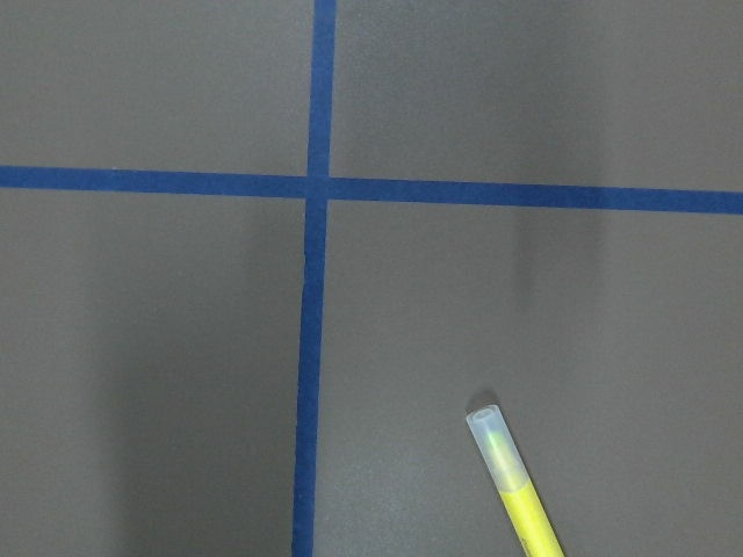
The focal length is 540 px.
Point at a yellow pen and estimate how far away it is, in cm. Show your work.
Pixel: (514, 486)
Edge pixels: (498, 493), (530, 478)
Apparent size = sqrt((530 - 498)^2 + (493 - 478)^2) = 35 px
Physical size: about 1.6 cm
Depth = focal length * physical size / apparent size = 540 * 1.6 / 35 = 24.7 cm
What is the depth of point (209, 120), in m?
0.245
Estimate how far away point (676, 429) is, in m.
0.249
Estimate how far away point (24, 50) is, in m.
0.245
